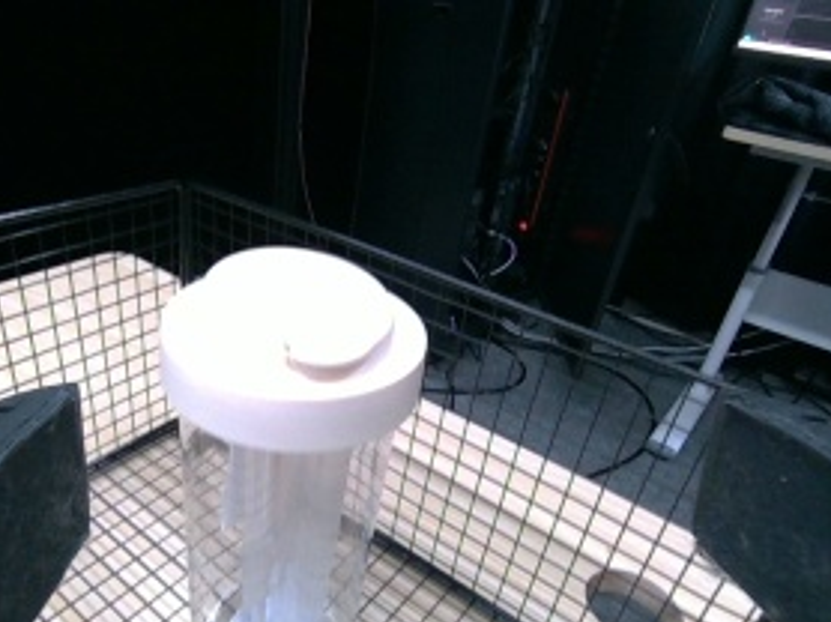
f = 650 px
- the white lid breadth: 7.9 cm
